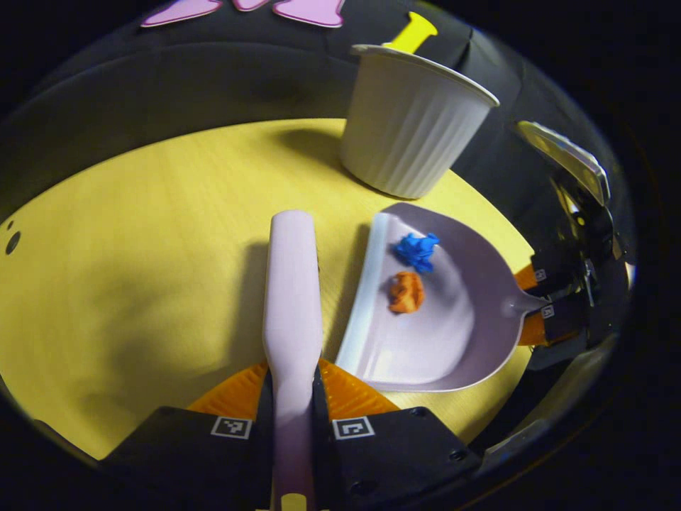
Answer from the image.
[INFO] distance to the surface at (402,193) minus distance to the broom at (291,297): 0.195 m.
[INFO] distance from camera to the surface at (110,199): 0.163 m.
[INFO] camera depth of the surface at (350,129): 0.275 m.
